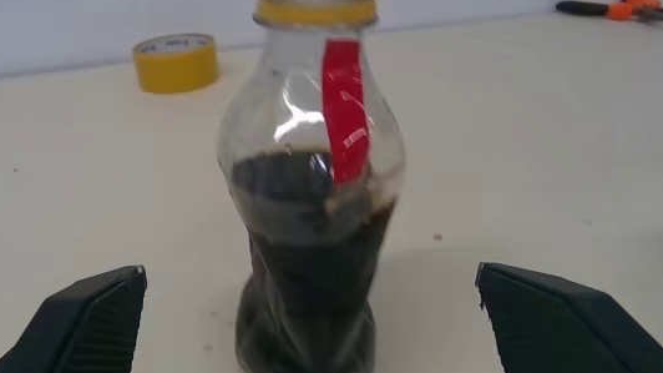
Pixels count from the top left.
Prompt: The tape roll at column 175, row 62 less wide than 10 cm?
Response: Yes

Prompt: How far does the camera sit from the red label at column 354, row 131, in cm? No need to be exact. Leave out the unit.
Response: 13

